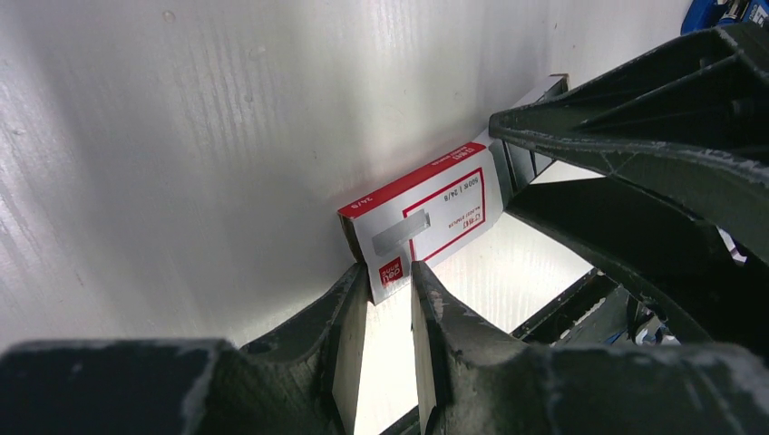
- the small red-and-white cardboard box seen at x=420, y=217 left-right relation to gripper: right
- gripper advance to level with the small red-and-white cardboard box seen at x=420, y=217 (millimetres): 13
